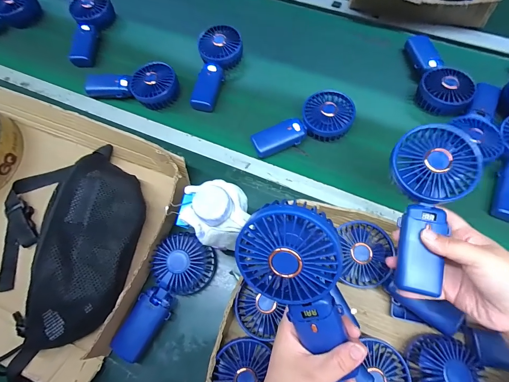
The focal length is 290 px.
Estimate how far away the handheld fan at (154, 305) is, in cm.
40.7
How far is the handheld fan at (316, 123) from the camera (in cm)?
51.4
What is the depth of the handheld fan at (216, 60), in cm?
57.0
